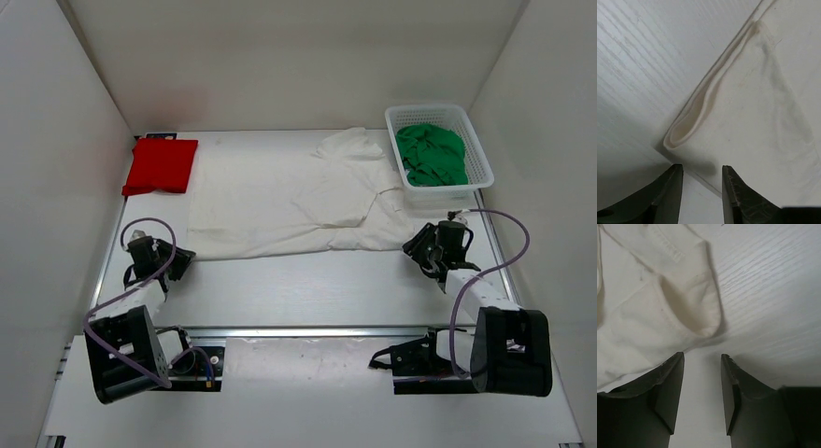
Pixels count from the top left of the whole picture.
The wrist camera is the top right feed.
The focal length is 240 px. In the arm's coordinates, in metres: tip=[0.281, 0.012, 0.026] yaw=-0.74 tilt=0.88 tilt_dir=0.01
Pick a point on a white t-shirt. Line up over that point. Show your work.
White t-shirt: pixel (794, 105)
Going straight down, the gripper lands at: (690, 164)
Error right in the picture ≈ 0.118 m
Error up in the picture ≈ 0.026 m
Picture right, in the arm's axes = (cos(yaw), sin(yaw)) = (cos(-0.74), sin(-0.74)) = (0.738, -0.674)
Picture up, in the arm's axes = (-sin(yaw), cos(yaw)) = (0.674, 0.738)
Move = error right × picture right + error up × picture up = 0.118 × (0.738, -0.674) + 0.026 × (0.674, 0.738) = (0.105, -0.060) m
Goal = tip + move = (0.281, 0.012) + (0.105, -0.060) = (0.386, -0.048) m
Length of the move = √(0.105² + (-0.060)²) = 0.121 m
Lined up to begin with (within 0.02 m)? 0.121 ≥ 0.02, so no
